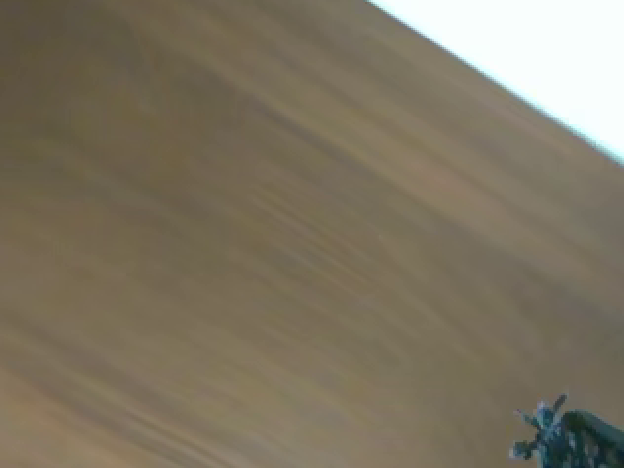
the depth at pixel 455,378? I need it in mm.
About 494 millimetres
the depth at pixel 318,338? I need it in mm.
About 467 millimetres
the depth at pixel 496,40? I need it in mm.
About 562 millimetres
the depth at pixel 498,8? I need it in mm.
About 535 millimetres
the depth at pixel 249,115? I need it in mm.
About 506 millimetres
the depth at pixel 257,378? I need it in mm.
About 442 millimetres
